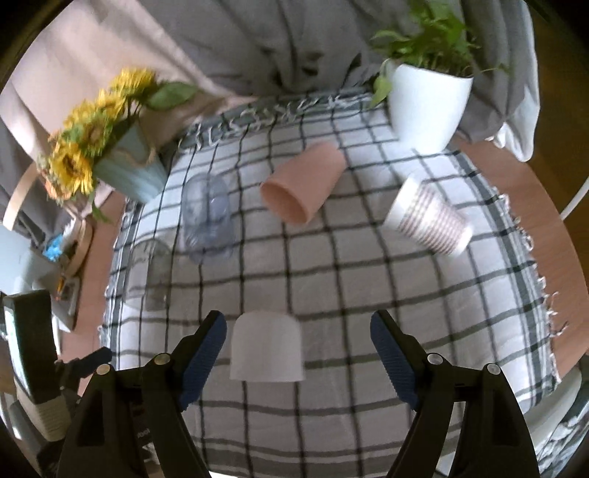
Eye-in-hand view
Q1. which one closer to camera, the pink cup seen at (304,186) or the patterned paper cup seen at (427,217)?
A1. The patterned paper cup.

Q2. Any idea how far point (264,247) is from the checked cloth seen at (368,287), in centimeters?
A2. 13.8 centimeters.

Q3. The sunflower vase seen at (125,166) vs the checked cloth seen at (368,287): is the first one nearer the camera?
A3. No.

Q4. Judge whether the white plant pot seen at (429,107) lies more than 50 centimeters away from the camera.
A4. No.

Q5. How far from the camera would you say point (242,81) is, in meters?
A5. 0.379 meters.

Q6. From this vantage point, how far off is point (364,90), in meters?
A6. 0.370 meters.

